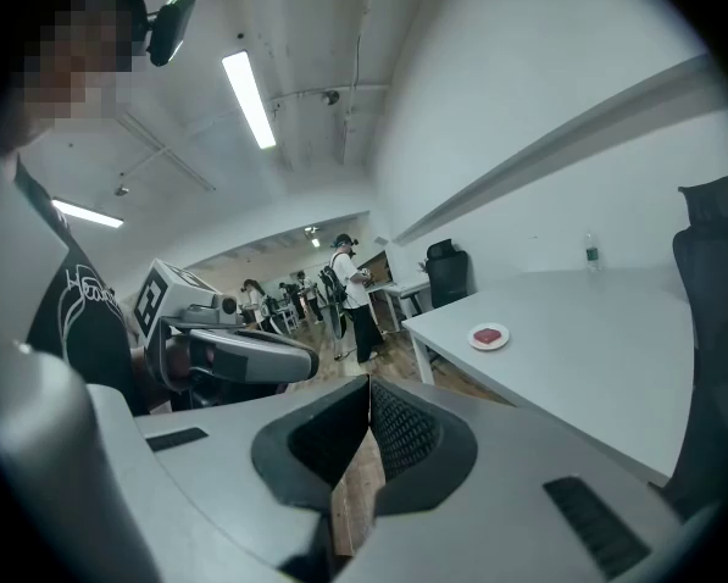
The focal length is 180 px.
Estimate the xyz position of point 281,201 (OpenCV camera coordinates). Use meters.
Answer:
(-1.422, -1.523, 2.837)

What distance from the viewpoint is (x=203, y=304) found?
15.2 cm

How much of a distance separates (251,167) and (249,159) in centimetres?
24.6

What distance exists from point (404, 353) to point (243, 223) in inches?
128.27

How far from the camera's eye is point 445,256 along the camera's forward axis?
5.861 feet

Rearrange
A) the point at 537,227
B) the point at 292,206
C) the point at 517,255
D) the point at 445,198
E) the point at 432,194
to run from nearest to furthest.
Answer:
1. the point at 537,227
2. the point at 517,255
3. the point at 445,198
4. the point at 432,194
5. the point at 292,206

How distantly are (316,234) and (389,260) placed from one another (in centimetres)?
307.5

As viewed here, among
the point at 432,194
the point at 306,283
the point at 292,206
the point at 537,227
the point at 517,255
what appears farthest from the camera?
the point at 306,283

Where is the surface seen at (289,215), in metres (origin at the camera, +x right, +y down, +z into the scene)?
(-1.255, -1.276, 2.870)

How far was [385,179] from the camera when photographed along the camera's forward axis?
2.506 m

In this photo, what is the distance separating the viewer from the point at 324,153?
2.769m

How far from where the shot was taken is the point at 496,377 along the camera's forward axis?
329mm

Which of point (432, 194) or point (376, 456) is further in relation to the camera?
point (432, 194)

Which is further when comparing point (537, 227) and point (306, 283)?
point (306, 283)

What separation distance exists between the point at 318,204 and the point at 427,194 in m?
1.938

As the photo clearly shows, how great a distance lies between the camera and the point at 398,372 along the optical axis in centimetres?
181.3

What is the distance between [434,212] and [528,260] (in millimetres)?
1087

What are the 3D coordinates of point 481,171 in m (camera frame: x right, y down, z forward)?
(0.792, -0.823, 0.993)

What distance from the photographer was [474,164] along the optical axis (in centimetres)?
101.5

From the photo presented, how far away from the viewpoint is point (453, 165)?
1.217 m

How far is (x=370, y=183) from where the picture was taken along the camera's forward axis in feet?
10.007

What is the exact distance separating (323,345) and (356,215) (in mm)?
2442

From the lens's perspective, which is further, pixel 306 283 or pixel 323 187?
pixel 306 283
